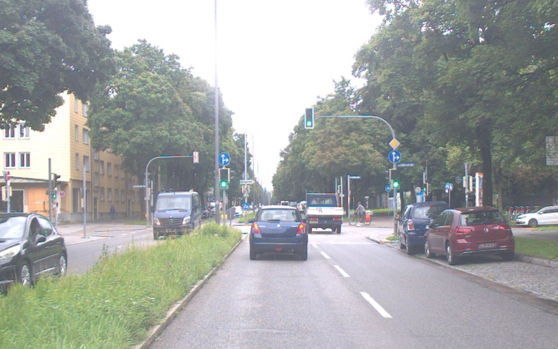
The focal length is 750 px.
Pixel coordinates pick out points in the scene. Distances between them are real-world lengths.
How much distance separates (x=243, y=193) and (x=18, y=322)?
187ft

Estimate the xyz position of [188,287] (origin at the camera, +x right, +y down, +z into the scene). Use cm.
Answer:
(-146, 173, 1211)

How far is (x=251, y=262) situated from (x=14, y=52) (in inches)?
497

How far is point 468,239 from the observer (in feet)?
64.7

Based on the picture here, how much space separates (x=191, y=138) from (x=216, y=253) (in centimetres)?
5450

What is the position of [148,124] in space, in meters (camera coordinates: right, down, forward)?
(-12.21, -4.47, 70.89)

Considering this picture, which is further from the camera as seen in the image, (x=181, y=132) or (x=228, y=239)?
(x=181, y=132)

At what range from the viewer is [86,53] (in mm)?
31322

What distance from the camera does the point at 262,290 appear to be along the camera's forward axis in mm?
13721

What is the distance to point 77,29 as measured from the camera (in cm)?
2654

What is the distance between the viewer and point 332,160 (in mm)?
68310

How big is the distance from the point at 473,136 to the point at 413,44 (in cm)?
386

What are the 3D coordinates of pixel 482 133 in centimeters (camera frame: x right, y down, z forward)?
(721, -138, 2664)

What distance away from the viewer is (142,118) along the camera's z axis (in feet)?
225

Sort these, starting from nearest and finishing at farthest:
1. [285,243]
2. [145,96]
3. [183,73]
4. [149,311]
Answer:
[149,311], [285,243], [145,96], [183,73]

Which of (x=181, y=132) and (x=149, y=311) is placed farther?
(x=181, y=132)

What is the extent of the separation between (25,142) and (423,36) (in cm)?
5385

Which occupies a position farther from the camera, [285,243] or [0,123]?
[0,123]

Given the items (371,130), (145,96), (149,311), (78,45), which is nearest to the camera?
(149,311)

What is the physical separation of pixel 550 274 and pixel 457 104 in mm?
10292

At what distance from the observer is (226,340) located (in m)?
8.54

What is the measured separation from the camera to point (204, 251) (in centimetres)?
1820

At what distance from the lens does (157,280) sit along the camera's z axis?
1073cm
